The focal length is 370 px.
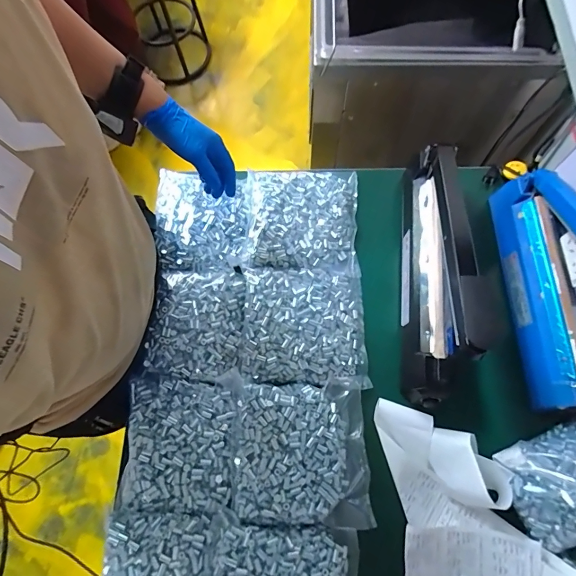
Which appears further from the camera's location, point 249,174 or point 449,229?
point 249,174

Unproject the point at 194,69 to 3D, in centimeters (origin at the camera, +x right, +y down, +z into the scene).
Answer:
(-47.0, -109.3, 187.0)

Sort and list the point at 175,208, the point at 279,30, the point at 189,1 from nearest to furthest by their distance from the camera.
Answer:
the point at 175,208 → the point at 189,1 → the point at 279,30

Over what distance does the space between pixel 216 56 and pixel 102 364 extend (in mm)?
2003

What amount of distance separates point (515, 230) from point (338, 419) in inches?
17.50

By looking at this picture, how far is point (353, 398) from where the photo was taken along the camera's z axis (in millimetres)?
617

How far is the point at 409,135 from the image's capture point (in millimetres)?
918

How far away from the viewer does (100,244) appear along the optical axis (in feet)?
1.08

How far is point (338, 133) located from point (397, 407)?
28.92 inches

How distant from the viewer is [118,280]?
0.37 m

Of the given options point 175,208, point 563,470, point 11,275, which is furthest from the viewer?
point 175,208

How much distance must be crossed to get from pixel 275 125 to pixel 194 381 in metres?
1.37

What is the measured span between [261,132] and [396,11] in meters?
0.92

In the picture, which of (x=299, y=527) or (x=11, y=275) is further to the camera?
(x=299, y=527)

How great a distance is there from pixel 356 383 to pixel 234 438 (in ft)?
0.72

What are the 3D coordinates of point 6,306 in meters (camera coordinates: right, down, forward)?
(-0.176, 0.012, 0.233)

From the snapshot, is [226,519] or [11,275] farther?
[226,519]

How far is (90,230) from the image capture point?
12.27 inches

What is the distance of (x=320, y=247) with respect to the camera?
2.255 ft

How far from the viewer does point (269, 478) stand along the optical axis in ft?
1.80

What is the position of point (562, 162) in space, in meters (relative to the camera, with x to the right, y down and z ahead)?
(0.476, -0.217, 0.648)

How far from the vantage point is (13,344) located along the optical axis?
0.24 metres

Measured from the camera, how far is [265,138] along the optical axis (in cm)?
164.7
